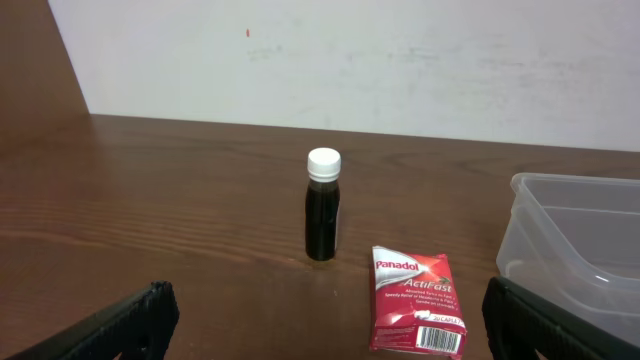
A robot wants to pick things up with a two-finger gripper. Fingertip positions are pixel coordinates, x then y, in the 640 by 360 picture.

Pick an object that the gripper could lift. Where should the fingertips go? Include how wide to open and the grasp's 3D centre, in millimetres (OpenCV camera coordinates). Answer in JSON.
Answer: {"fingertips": [[296, 185], [351, 187]], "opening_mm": 50, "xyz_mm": [1, 5, 303]}

